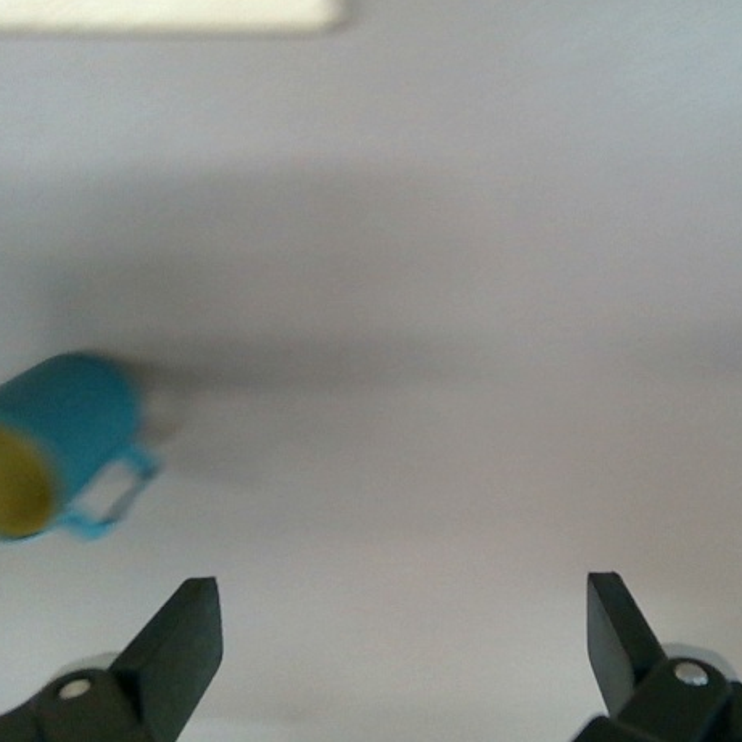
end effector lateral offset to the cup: left 0.238 m
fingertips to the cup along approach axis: 0.196 m
